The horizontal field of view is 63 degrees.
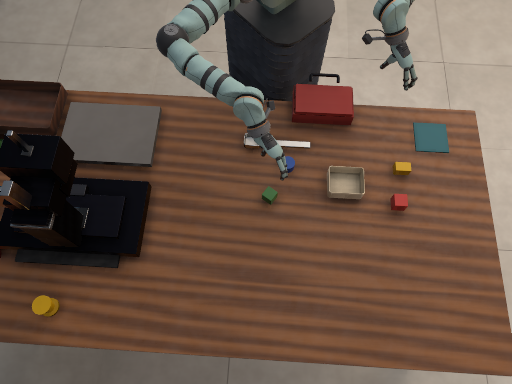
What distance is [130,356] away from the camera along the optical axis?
196.7cm

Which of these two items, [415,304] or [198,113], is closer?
[415,304]

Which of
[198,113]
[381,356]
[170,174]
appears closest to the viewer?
[381,356]

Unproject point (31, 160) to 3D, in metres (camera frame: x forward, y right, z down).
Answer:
(1.080, -0.583, -0.082)

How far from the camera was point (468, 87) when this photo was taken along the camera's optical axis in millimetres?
2547

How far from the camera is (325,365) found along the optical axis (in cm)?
195.0

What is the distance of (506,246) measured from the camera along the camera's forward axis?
216.5 cm

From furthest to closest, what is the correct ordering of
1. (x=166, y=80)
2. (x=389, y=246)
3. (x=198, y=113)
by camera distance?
(x=166, y=80) → (x=198, y=113) → (x=389, y=246)

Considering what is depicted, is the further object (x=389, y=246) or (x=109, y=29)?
(x=109, y=29)

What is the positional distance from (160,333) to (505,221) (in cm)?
190.0

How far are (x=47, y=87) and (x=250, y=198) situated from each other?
892 millimetres

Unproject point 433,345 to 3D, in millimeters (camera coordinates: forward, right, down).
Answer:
(1251, 534, 462)

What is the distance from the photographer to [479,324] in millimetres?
1273

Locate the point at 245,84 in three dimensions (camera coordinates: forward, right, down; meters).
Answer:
(1.934, -0.049, -0.500)

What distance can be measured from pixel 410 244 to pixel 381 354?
36.3cm

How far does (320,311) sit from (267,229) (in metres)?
0.311

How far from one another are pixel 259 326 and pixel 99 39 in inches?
88.49

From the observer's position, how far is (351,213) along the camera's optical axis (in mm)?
1412

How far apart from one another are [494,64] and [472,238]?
1747 millimetres

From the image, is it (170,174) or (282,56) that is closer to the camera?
(170,174)

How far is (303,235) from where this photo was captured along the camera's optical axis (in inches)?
54.44

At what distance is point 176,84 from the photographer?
2562 millimetres

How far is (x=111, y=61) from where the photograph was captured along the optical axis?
8.631ft
